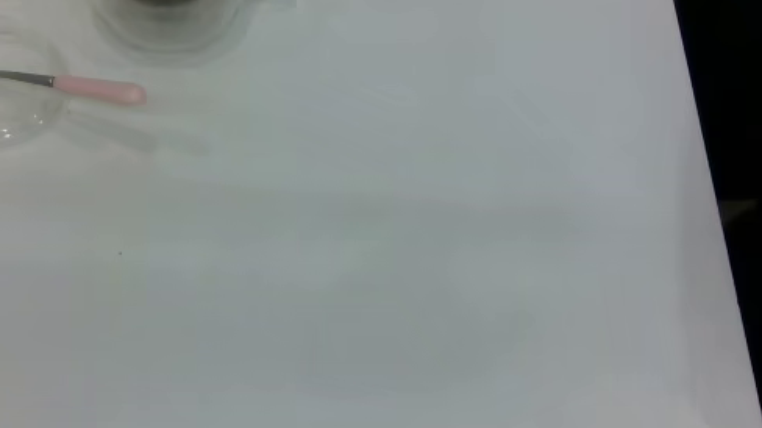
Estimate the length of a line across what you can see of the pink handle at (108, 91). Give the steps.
True span ≈ 5.5 cm
Edge pixels: (53, 84), (146, 96)
Span in pixels = √((146 − 53)² + (96 − 84)²) = 94 px
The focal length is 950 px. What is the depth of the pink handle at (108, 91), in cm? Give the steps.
Distance = focal length × true span ÷ span in pixels = 950 × 5.5 ÷ 94 = 55.6 cm
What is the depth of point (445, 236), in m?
0.531
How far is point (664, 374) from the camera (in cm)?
49.9
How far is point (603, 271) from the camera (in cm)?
52.6
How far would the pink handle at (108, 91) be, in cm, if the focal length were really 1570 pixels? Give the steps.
Distance = focal length × true span ÷ span in pixels = 1570 × 5.5 ÷ 94 = 91.9 cm
